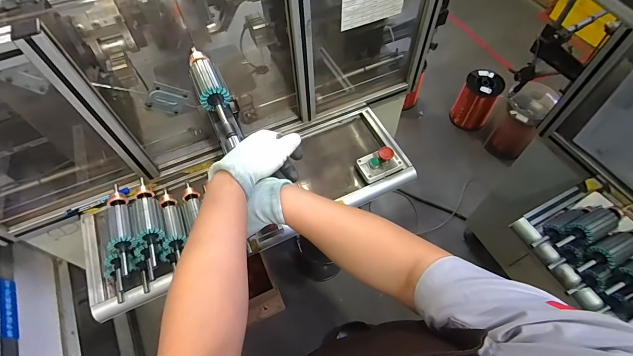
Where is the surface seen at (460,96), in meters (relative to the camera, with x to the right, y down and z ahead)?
(0.939, -0.533, 2.078)

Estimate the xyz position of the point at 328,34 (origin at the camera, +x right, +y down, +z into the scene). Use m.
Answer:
(0.042, -0.476, 1.072)

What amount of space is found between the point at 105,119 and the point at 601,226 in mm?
1058

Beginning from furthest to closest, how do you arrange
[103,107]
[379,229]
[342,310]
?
[342,310] → [103,107] → [379,229]

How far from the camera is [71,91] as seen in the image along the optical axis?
1.897 feet

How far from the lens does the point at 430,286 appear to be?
36.2cm

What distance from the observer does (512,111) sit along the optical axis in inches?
72.32

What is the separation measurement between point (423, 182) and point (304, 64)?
132.7cm

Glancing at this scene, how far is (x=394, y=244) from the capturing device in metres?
0.40

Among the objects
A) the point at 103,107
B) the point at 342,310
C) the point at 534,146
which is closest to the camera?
the point at 103,107

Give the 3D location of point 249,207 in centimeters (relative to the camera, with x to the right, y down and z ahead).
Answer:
(-8.5, 3.7, 40.9)

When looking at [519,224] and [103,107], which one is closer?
[103,107]

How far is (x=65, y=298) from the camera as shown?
40.46 inches

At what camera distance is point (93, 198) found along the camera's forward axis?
807 millimetres

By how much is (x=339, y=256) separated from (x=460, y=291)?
0.484 feet

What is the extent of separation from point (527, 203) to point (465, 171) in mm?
624

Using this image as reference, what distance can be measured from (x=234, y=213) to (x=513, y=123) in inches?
77.74

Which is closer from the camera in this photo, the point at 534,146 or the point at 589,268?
the point at 589,268

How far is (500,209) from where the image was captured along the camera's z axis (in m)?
1.32

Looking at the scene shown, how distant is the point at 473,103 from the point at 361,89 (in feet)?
4.42

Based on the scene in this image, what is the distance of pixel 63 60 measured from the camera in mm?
546

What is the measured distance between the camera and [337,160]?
898mm

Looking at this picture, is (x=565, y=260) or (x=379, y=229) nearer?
(x=379, y=229)
